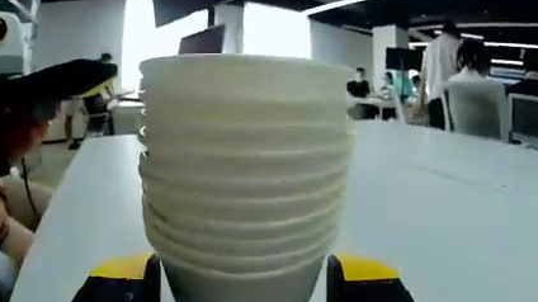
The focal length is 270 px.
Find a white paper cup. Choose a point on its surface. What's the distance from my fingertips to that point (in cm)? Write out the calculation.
Where the fingertips would meet: pixel (260, 245), depth ≈ 12.8 cm
White paper cup: pixel (217, 75), depth ≈ 6.5 cm
Ahead = object depth − fingertip depth = 6.5 − 12.8 = -6.3 cm
Right of the fingertips ≈ -1.6 cm
Down from the fingertips ≈ -7.0 cm
Straight-line distance = √(ahead² + right² + down²) = √((-6.3)² + (-1.6)² + (-7.0)²) = 9.6 cm
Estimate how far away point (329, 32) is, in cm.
584.3
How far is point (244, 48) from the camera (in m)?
5.437
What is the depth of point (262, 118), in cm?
6.5
